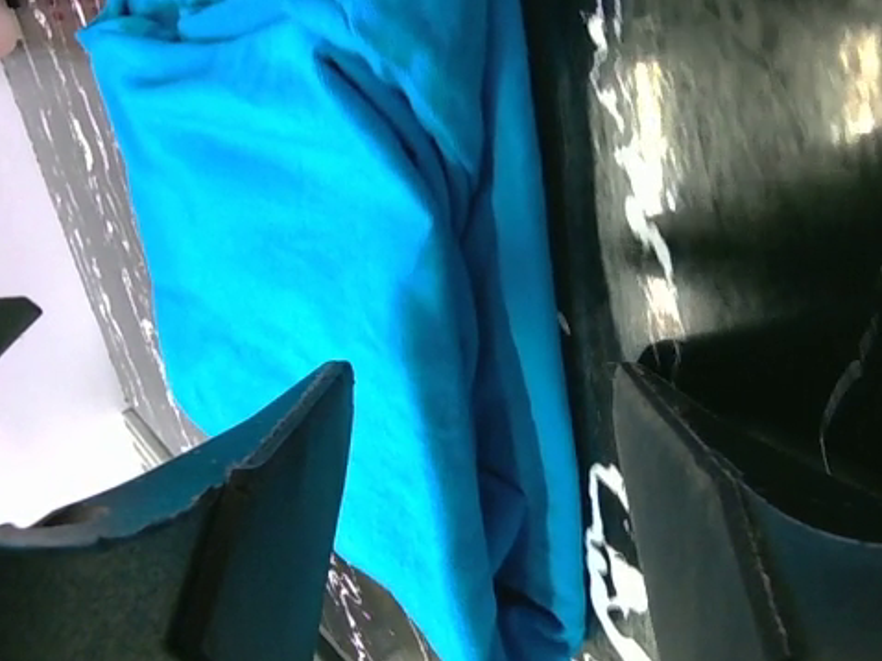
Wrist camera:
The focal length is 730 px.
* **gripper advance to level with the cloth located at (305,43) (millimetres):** 53
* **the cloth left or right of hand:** left
